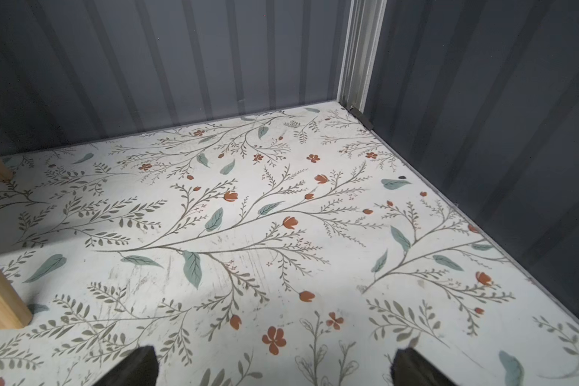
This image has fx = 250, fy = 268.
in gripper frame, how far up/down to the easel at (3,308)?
In the end effector's frame, the vertical correction needed to align with the easel at (3,308) is 4.2 centimetres down.
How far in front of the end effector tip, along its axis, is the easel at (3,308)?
Projected onto the approach axis, the distance from the fingertips to the easel at (3,308) comes to 6.5 centimetres.
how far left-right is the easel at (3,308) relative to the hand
Seen from the wrist camera, the easel at (3,308) is offset from the fingertips by 19.2 centimetres to the left.
